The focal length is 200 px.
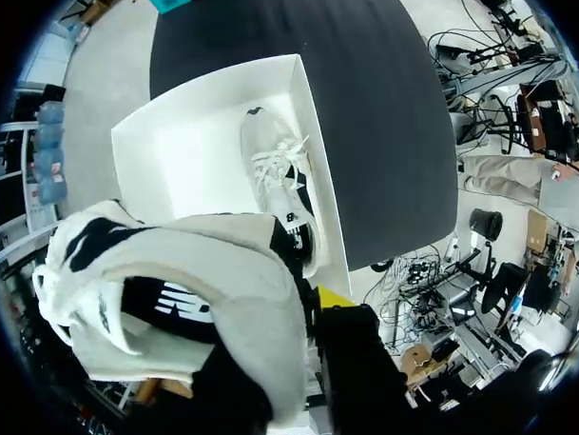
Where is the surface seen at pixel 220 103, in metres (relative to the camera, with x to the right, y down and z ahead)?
(-0.126, -0.201, 0.300)

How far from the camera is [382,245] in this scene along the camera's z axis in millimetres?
419

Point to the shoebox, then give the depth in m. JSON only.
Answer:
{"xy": [180, 153], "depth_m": 0.347}

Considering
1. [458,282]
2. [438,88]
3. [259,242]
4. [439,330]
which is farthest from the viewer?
[439,330]

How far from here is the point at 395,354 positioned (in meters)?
1.607

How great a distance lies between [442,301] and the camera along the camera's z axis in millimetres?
1130

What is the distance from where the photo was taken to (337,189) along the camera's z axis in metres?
0.384

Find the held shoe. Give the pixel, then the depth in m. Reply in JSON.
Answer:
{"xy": [209, 278], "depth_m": 0.079}

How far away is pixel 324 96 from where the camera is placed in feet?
1.102

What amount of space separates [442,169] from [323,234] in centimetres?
34.6

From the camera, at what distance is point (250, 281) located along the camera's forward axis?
0.278ft

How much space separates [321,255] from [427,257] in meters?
1.379

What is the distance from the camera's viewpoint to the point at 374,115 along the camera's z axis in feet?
1.141

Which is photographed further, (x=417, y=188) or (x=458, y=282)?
(x=458, y=282)

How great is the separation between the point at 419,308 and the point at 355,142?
1644 millimetres

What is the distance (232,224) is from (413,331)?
6.697 feet

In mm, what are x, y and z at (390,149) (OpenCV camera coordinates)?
(211, -143, 367)

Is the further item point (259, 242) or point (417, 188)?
point (417, 188)

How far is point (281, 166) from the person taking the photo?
291 millimetres
